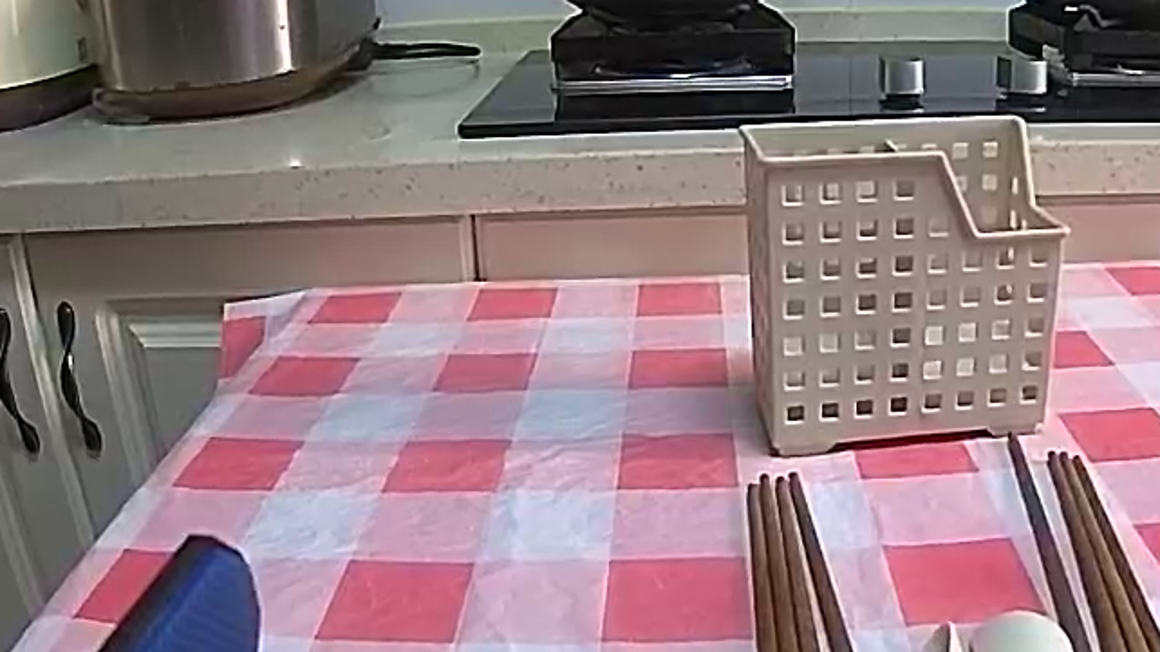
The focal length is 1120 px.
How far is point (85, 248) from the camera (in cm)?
77.1
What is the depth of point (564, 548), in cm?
45.6
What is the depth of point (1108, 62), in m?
0.986
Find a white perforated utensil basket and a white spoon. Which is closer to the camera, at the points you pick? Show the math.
White perforated utensil basket: at (900, 246), depth: about 50.5 cm
White spoon: at (1019, 645), depth: about 36.4 cm
Comparison: 36.4 < 50.5
Closer: white spoon
